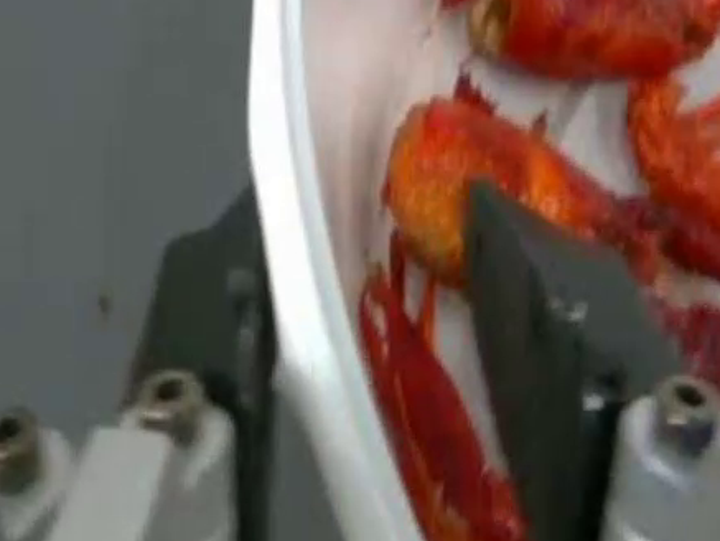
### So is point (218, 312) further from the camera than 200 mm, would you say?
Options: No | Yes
No

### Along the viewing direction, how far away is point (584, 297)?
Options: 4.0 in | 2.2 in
4.0 in

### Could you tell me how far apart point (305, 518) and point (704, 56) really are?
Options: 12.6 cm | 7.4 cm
12.6 cm

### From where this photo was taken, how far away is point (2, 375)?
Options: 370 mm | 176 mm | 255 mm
176 mm

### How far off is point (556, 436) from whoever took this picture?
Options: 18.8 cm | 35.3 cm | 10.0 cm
10.0 cm

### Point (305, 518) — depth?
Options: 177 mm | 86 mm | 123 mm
177 mm

